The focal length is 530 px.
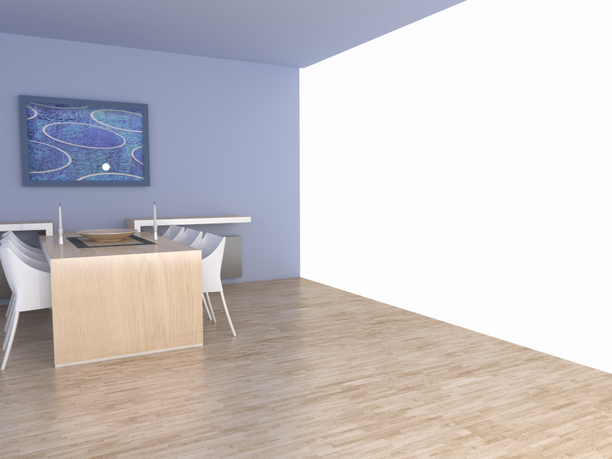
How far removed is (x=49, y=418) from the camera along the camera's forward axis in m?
2.71

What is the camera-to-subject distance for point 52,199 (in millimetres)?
5513

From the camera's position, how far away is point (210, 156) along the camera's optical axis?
629cm

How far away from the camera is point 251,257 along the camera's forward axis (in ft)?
21.8

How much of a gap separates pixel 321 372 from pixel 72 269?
5.78ft

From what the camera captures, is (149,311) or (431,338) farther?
(431,338)

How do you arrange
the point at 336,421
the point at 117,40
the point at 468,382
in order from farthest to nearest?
the point at 117,40
the point at 468,382
the point at 336,421

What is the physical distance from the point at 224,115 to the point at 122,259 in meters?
3.14

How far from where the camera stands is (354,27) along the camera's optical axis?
5074 mm

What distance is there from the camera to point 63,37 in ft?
17.6

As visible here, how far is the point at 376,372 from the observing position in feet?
11.0

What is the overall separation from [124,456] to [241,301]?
3173mm

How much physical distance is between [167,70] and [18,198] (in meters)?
2.09

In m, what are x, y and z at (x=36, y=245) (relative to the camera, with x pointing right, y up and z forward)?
(-2.78, -0.17, 5.47)

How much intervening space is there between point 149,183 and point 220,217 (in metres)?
0.86

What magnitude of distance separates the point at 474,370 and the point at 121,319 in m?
2.39

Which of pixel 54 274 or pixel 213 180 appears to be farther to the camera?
pixel 213 180

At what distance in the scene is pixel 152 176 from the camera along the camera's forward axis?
19.6 ft

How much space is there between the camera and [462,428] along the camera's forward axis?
2587 millimetres

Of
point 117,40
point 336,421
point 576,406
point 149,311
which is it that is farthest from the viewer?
point 117,40

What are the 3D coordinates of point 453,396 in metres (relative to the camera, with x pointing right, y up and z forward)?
(0.83, -0.94, 2.98)

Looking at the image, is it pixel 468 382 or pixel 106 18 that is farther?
pixel 106 18

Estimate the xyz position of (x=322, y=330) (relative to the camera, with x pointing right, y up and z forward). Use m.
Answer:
(0.14, -0.83, 4.37)
